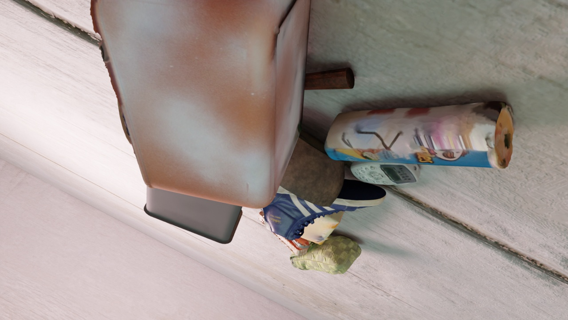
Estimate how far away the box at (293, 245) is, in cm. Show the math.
Edge pixels: (259, 218), (307, 250)
Actual size across the line of sight ≈ 14.8 cm
Size in pixels = √((307 - 259)² + (250 - 218)²) = 58 px
Focal length ≈ 410 px
Depth = focal length × actual size / size in pixels = 410 × 14.8 / 58 = 104.6 cm
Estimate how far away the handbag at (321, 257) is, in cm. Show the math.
Edge pixels: (291, 255), (360, 255)
Actual size across the line of sight ≈ 17.6 cm
Size in pixels = 360 - 291 = 69 px
Depth = focal length × actual size / size in pixels = 410 × 17.6 / 69 = 104.6 cm
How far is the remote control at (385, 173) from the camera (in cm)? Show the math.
Edge pixels: (351, 171), (419, 174)
Actual size across the line of sight ≈ 11.1 cm
Size in pixels = √((419 - 351)² + (174 - 171)²) = 68 px
Depth = focal length × actual size / size in pixels = 410 × 11.1 / 68 = 66.9 cm
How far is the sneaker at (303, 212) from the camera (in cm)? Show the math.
Edge pixels: (271, 231), (378, 186)
Actual size across the line of sight ≈ 21.5 cm
Size in pixels = √((378 - 271)² + (231 - 186)²) = 116 px
Depth = focal length × actual size / size in pixels = 410 × 21.5 / 116 = 76.0 cm
